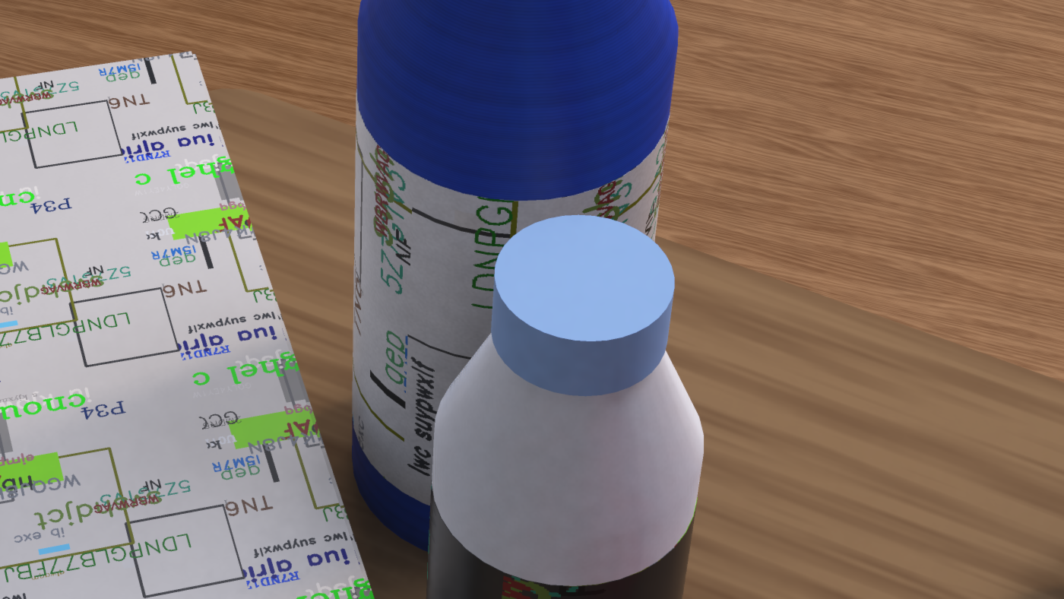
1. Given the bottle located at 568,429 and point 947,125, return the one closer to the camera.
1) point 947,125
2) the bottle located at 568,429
2
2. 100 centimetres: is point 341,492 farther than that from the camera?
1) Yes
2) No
2
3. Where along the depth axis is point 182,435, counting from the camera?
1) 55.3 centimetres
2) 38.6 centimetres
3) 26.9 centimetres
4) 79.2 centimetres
1
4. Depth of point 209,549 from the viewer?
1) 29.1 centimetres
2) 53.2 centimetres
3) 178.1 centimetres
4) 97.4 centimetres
2
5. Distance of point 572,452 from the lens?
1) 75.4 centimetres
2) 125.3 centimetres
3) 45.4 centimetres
3
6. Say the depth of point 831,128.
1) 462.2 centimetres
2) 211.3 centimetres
2
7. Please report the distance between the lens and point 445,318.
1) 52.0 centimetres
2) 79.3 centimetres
1
